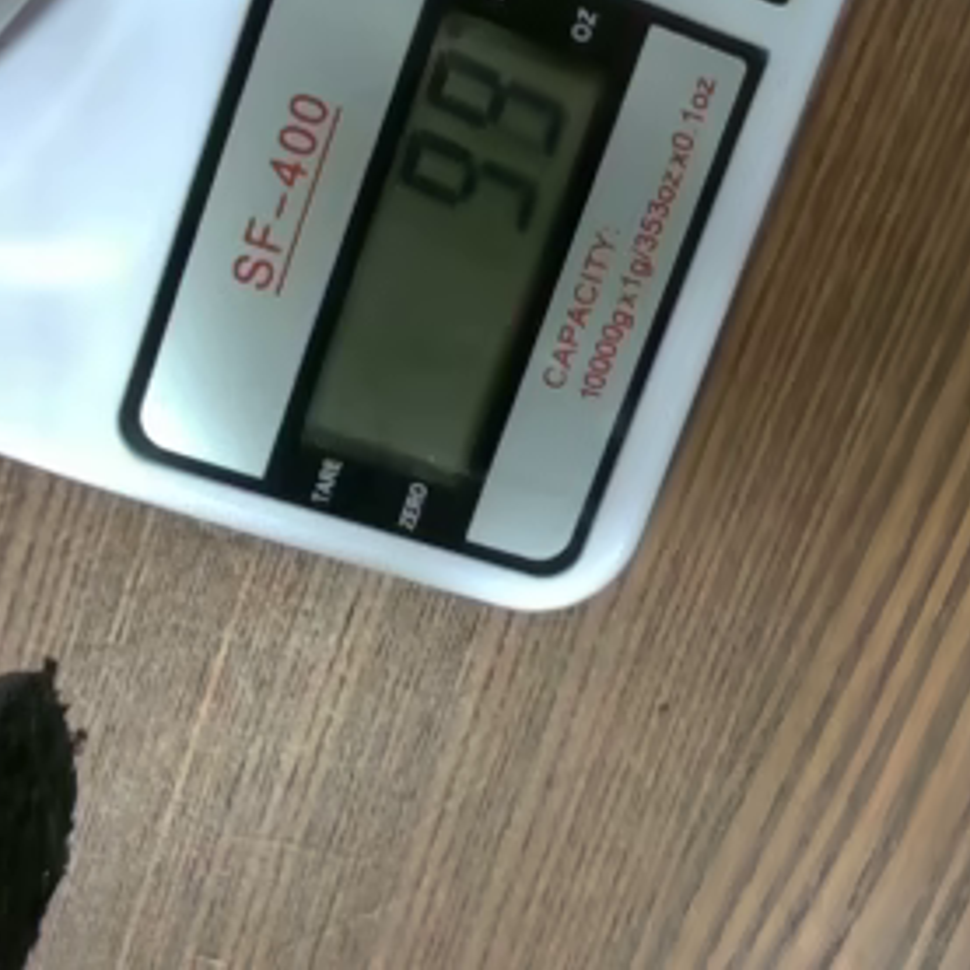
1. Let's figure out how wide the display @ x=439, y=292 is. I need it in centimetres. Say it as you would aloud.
two centimetres
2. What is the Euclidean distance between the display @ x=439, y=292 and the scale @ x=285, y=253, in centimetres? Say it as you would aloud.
two centimetres
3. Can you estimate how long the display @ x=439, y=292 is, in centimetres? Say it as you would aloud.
five centimetres
